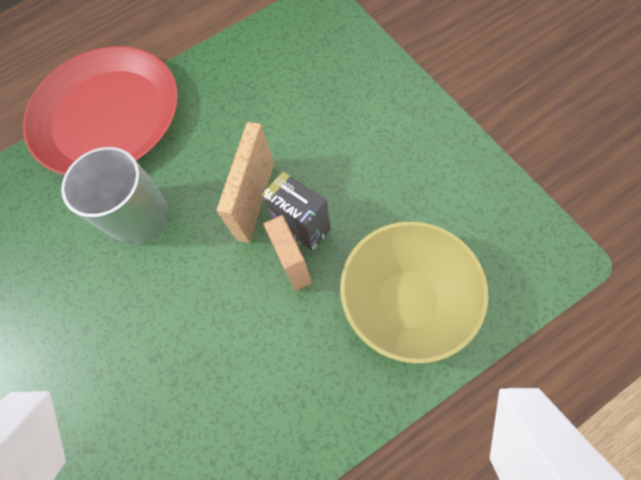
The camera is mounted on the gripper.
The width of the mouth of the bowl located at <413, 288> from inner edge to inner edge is 9.6 cm.
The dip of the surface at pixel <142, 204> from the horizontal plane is 89°.
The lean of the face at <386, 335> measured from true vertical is 43°.
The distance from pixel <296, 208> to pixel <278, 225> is 1.9 cm.
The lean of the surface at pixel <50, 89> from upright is 55°.
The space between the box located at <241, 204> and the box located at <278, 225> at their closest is 2.5 cm.
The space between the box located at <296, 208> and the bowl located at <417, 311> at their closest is 3.3 cm.
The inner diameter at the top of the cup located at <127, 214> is 5.4 cm.
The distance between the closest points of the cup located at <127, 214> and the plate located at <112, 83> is 1.6 cm.
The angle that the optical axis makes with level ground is 68°.
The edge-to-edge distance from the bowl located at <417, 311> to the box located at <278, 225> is 2.5 cm.
